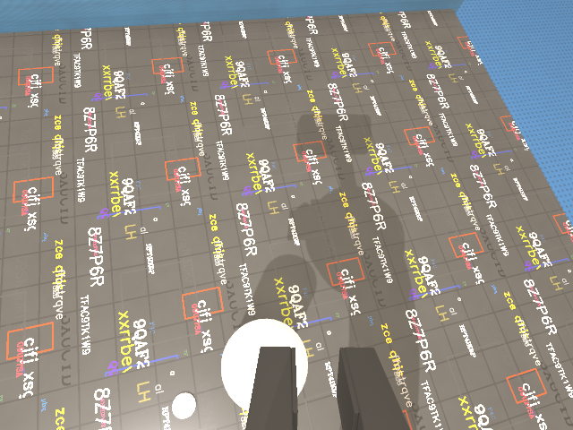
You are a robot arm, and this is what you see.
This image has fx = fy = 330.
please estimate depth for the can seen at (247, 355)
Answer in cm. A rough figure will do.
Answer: Around 20 cm
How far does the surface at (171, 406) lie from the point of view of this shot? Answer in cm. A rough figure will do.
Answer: Around 30 cm
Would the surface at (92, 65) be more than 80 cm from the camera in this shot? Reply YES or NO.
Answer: NO
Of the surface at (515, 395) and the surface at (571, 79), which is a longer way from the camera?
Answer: The surface at (571, 79)
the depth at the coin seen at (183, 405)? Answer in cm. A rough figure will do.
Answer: Around 30 cm
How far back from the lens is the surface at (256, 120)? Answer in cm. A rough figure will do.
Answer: Around 42 cm
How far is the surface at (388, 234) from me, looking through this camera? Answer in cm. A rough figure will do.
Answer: Around 39 cm
